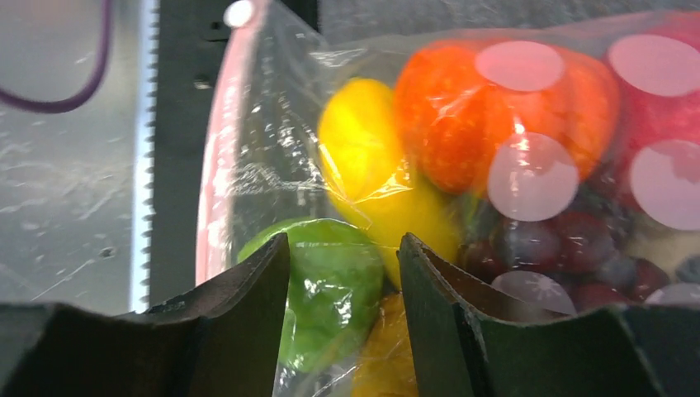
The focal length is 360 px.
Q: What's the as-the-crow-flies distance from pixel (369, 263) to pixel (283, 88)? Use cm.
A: 11.0 cm
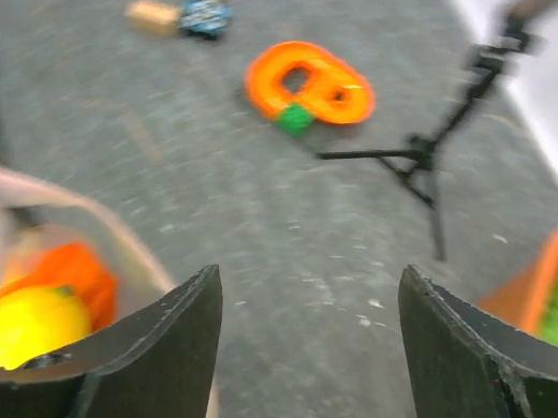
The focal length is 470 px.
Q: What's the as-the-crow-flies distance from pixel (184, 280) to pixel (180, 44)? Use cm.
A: 30.8 cm
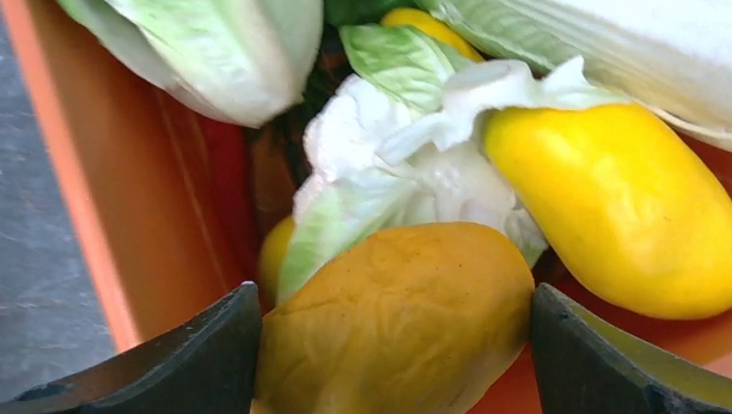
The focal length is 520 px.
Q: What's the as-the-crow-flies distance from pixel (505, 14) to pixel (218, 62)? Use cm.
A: 12.1 cm
